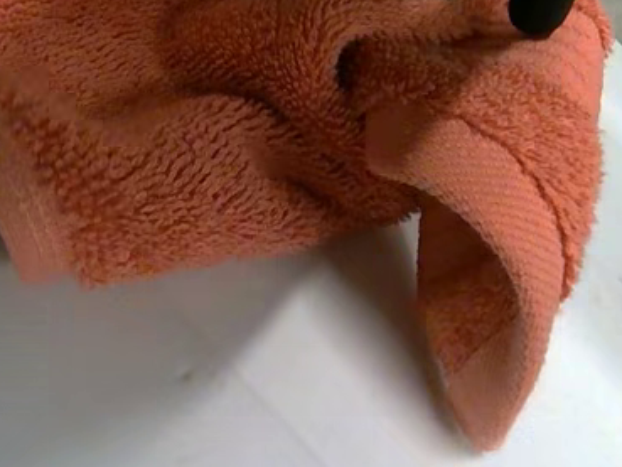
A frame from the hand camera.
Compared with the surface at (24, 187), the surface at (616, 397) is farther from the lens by 0.112 m.
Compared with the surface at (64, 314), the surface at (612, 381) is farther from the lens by 0.099 m.
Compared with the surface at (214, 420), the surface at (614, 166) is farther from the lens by 0.209 m.
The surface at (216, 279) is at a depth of 0.146 m.
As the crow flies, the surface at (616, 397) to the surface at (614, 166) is 0.158 m.
